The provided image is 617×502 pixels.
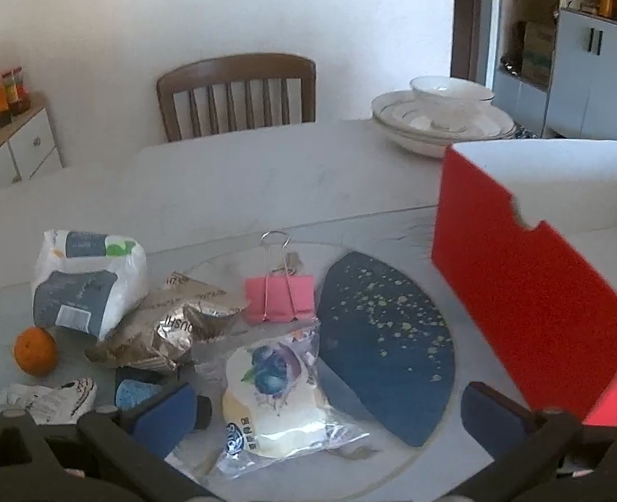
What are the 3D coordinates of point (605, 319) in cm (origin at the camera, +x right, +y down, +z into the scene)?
(13.5, 2.9, 15.6)

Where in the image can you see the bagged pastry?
[274,393]

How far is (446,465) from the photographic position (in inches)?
7.98

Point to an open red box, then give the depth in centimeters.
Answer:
(567, 296), 18.5 centimeters

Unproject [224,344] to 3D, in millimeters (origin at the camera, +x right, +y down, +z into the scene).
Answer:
(-59, 64, 285)

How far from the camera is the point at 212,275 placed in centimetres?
35.0

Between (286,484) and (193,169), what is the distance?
1.373 ft

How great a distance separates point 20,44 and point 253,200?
3.751 ft

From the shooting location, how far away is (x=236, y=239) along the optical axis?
39.1 cm

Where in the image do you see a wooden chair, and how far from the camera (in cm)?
[237, 70], 108.8 cm

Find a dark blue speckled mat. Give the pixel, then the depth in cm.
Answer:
(385, 341), 28.5 cm

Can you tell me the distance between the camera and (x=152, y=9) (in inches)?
39.05

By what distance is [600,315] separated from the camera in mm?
159

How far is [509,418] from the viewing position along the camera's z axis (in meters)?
0.088

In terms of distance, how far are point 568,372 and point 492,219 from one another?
110 mm

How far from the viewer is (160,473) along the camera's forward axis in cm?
6.1

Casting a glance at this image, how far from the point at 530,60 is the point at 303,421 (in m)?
2.366

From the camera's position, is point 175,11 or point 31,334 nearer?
point 31,334

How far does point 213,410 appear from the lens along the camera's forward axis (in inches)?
9.48

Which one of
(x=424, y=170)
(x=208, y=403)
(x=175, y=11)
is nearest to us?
(x=208, y=403)

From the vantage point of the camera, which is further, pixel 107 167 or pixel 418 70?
pixel 418 70
